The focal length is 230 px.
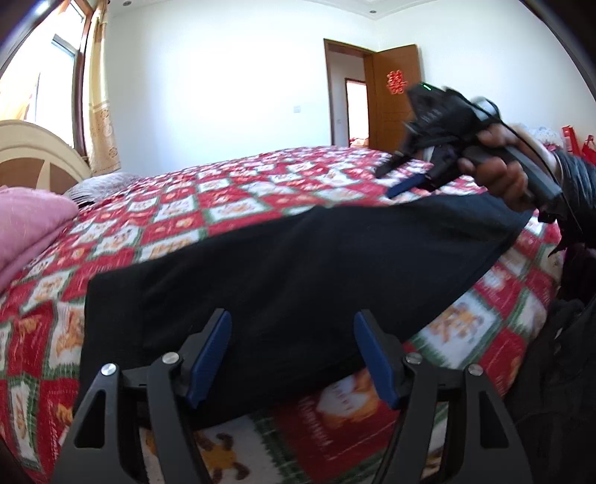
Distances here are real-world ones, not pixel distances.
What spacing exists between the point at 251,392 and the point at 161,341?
0.194ft

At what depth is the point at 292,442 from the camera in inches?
3.34

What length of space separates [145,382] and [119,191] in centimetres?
116.1

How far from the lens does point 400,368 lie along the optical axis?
67 mm

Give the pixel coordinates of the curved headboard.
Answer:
[32,160]

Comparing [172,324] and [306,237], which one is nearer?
[172,324]

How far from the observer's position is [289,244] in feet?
0.611

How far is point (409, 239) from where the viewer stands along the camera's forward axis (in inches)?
7.92

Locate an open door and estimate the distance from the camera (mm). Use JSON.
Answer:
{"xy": [395, 97], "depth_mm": 2208}

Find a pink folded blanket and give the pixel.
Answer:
(30, 216)

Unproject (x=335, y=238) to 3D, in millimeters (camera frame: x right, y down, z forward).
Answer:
(38, -13, 196)

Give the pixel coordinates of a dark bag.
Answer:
(558,372)

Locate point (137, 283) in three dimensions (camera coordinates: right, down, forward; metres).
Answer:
(-0.111, 0.022, 0.137)

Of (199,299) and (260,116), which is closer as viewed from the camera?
(199,299)

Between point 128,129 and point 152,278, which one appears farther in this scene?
point 128,129

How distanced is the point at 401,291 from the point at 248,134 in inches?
97.95

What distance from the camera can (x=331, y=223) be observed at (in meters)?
0.215

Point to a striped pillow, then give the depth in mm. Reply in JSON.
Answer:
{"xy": [104, 184], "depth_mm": 839}

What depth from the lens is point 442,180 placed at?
24.4 centimetres

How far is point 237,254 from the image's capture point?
0.575ft

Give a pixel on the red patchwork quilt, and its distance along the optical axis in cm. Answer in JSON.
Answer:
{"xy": [224, 208], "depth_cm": 34.5}

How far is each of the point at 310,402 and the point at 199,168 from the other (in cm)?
120.9

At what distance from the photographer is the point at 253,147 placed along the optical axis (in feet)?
7.482
